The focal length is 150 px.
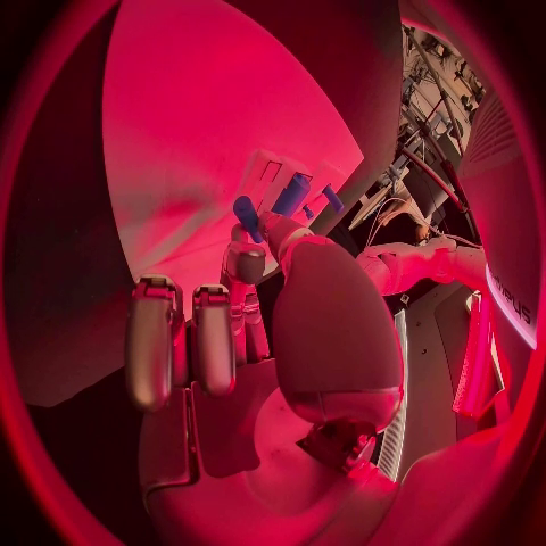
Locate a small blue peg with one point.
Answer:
(247, 214)

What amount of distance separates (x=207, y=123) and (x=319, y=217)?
389mm

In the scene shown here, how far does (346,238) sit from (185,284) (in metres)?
2.569

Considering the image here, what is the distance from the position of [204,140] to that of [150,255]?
0.303ft

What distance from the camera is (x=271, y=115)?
3.59 inches

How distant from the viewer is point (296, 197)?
149 mm

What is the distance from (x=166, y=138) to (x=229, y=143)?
0.144 feet

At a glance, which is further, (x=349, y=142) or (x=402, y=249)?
(x=402, y=249)

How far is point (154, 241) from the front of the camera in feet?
0.350

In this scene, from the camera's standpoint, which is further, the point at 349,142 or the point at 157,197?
the point at 349,142

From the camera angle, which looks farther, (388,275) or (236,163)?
(388,275)

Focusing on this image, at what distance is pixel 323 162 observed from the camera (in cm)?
18.5

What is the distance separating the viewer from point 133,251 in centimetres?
9.5

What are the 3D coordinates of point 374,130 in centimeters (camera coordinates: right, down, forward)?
(19.7, -21.2, 19.6)

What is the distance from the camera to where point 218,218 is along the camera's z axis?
14.7cm

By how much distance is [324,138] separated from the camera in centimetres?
14.6

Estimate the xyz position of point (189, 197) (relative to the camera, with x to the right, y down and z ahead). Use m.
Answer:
(-0.062, -0.047, 0.104)

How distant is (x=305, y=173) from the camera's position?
0.478ft
